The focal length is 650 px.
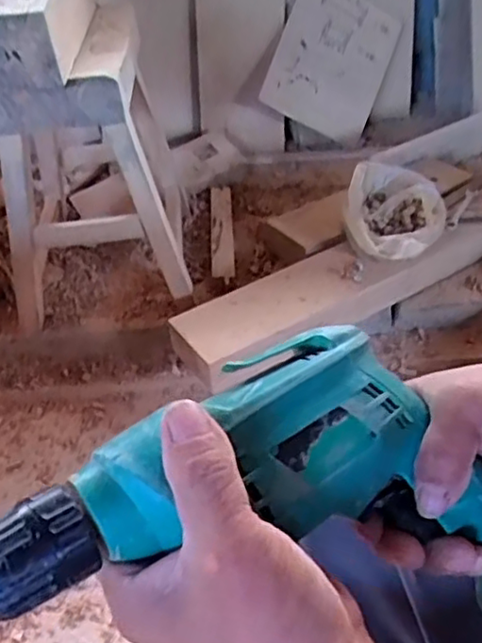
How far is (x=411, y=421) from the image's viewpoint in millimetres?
333

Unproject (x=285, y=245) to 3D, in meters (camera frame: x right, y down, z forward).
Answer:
(0.090, -0.154, 1.325)

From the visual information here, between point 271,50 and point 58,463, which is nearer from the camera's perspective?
point 58,463

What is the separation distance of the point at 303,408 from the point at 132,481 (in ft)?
0.272

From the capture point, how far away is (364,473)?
0.312m

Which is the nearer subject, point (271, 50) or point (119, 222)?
point (119, 222)

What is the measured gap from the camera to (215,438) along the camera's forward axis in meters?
0.263

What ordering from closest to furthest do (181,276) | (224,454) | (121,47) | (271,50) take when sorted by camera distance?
(224,454) < (121,47) < (181,276) < (271,50)

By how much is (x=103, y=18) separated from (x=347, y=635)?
3.952ft

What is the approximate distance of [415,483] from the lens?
1.094 ft

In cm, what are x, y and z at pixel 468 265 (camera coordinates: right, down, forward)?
(45.2, -11.2, 128.3)

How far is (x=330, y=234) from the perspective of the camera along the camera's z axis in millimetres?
1298

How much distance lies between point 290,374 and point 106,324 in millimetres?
1051

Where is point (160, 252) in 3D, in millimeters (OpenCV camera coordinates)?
(-151, -131, 1244)

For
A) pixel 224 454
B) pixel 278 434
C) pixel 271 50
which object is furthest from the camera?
pixel 271 50

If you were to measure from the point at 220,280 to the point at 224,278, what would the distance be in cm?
1.2

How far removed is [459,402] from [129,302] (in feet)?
3.665

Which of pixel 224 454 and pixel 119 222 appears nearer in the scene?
pixel 224 454

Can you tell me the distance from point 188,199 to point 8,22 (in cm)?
71.6

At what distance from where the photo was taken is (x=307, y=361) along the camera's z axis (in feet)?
1.028

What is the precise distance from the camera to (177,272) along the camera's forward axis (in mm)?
1263

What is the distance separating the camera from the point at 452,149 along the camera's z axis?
1.505 meters

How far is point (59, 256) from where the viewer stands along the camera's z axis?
145.7cm
